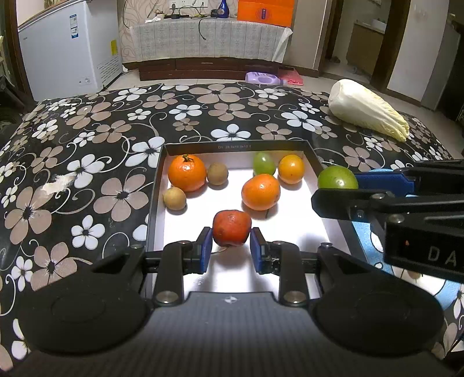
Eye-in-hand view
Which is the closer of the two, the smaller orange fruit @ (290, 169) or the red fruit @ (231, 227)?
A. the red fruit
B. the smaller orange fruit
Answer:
A
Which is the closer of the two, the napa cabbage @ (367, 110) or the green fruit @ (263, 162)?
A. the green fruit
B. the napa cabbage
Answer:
A
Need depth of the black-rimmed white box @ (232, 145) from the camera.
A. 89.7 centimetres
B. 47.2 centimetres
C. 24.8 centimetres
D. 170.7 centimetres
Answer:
C
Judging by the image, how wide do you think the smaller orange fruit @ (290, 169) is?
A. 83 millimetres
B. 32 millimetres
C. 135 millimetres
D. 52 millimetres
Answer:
B
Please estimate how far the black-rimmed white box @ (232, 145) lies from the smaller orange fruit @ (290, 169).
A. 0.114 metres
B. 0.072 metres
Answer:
B
